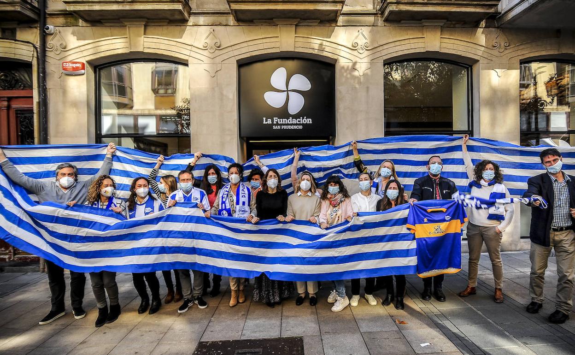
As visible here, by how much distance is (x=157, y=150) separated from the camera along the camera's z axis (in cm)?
853

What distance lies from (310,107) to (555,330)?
6447mm

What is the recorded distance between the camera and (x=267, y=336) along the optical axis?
424 centimetres

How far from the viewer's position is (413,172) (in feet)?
20.6

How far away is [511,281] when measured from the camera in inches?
241

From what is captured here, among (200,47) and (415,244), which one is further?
(200,47)

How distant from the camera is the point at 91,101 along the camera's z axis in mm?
8391

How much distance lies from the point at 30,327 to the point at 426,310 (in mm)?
5841

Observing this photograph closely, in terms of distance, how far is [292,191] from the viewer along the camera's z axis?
644 centimetres

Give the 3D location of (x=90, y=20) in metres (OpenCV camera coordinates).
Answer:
(-4.83, -3.84, 7.96)

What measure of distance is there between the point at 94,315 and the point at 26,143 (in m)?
5.63

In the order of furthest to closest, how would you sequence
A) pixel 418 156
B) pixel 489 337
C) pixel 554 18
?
pixel 554 18
pixel 418 156
pixel 489 337

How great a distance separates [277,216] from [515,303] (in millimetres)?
3998

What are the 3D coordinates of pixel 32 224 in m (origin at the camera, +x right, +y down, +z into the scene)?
(-3.73, 0.68, 4.76)

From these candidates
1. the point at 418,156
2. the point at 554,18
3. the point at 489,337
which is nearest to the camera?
the point at 489,337

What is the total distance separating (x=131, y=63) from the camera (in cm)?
869

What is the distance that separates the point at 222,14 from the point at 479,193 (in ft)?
23.1

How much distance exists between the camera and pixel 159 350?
156 inches

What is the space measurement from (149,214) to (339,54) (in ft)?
19.6

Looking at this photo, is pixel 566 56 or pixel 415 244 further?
pixel 566 56

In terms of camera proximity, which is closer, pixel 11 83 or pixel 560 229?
pixel 560 229

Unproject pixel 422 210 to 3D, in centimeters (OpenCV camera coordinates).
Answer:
(204, 49, 490)

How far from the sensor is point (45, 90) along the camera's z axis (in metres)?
7.89
